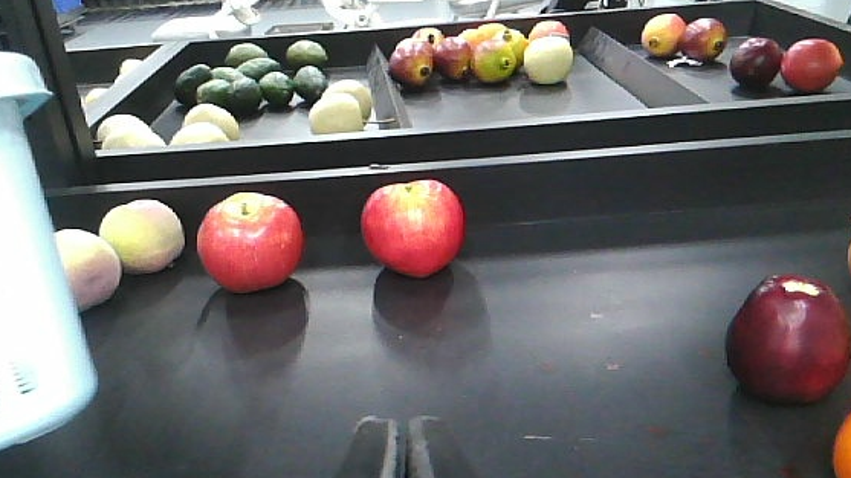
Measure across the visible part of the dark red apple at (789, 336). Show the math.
Real size: about 8.5 cm
Opposite edges: (789, 275), (789, 402)
Size in pixels = 402 - 275 = 127 px
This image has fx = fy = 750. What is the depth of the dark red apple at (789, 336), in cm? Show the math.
Distance from the camera = focal length * real size / size in pixels = 750 * 8.5 / 127 = 50.2 cm
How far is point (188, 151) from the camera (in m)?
0.91
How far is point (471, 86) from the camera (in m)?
1.38
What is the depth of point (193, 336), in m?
0.67
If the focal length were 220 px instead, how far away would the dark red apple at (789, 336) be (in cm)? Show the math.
Distance from the camera = focal length * real size / size in pixels = 220 * 8.5 / 127 = 14.7 cm
